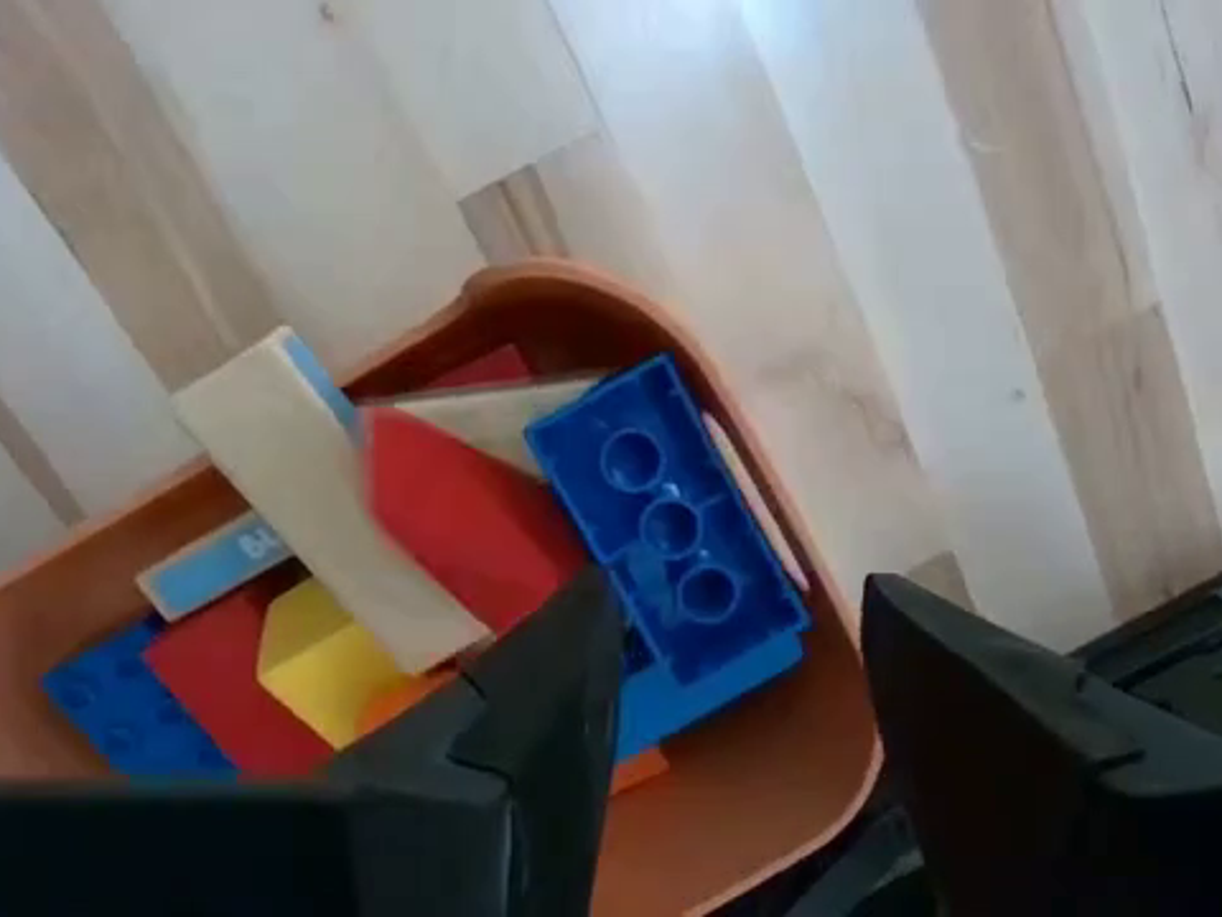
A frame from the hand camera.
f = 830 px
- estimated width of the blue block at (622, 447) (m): 0.030
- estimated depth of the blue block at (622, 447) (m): 0.161
